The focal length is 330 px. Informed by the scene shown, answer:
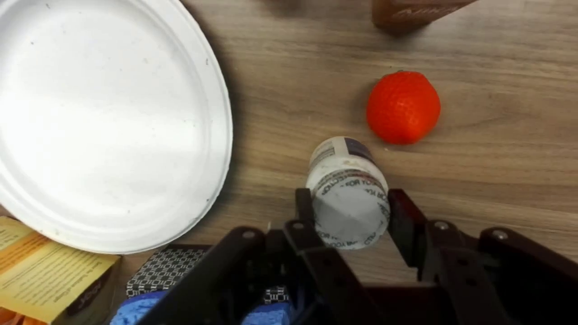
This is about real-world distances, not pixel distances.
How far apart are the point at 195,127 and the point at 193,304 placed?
0.18m

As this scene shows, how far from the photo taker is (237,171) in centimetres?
25.7

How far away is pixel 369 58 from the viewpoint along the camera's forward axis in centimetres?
22.4

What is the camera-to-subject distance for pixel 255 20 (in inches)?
8.86

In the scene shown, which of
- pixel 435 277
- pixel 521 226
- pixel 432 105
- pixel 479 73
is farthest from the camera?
pixel 521 226

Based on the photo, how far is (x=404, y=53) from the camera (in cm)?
22.1

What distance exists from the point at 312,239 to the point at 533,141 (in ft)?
0.65

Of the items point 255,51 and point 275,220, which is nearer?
point 255,51

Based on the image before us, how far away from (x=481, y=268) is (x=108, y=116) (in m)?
0.26

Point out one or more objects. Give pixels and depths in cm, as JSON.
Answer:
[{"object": "white bottle", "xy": [347, 178], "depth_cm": 16.0}, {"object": "plate", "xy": [104, 126], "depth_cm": 25.6}, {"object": "strawberry", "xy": [403, 108], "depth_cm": 18.9}]

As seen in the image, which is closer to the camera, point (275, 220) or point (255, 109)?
point (255, 109)

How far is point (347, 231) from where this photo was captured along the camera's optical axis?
0.17 metres

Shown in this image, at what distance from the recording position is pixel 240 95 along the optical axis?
24.0cm

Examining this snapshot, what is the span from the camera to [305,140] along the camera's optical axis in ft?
0.80

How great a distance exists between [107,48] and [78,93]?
0.140ft

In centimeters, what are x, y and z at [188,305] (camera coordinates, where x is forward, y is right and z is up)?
(8.6, -2.6, -3.6)

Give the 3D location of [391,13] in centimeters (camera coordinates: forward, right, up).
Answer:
(17.7, 5.4, 8.1)

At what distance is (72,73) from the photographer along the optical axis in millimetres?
247
